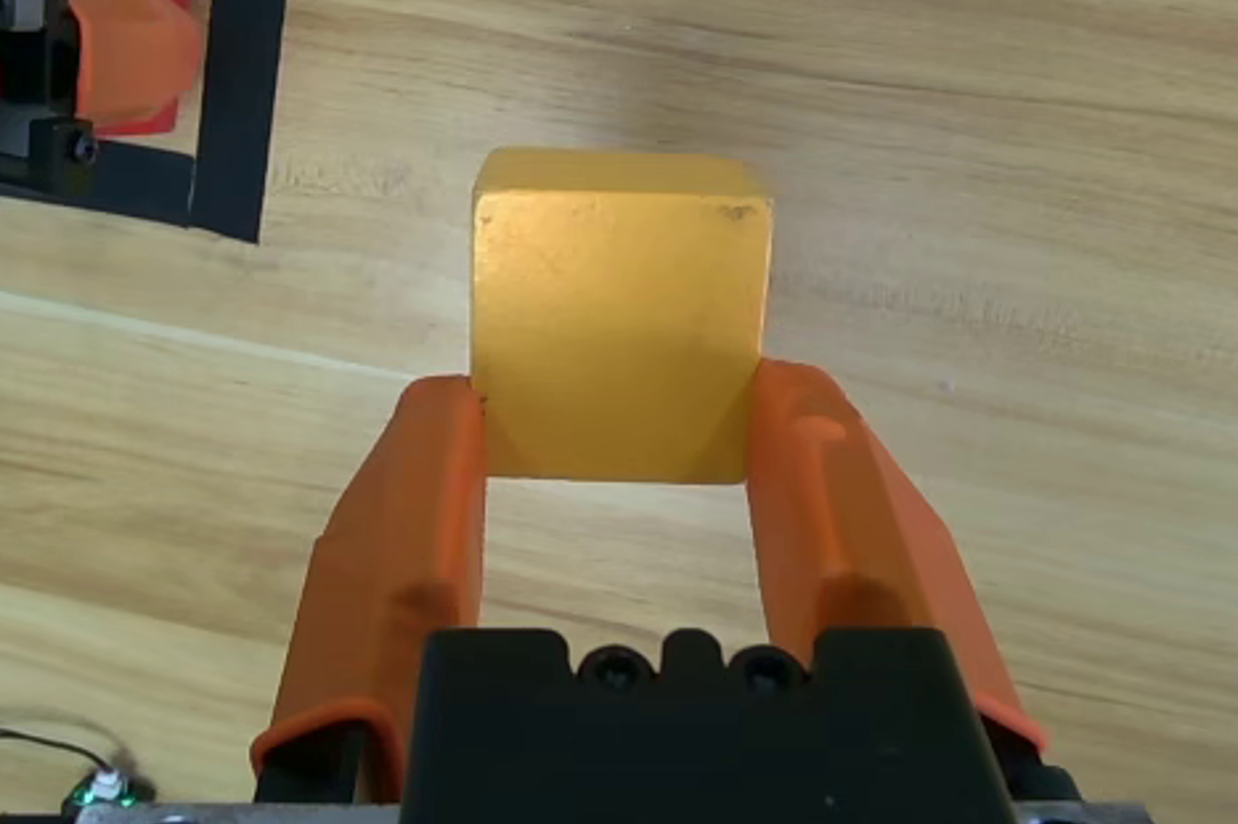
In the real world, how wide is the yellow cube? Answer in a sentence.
The true width of the yellow cube is 4.0 centimetres.
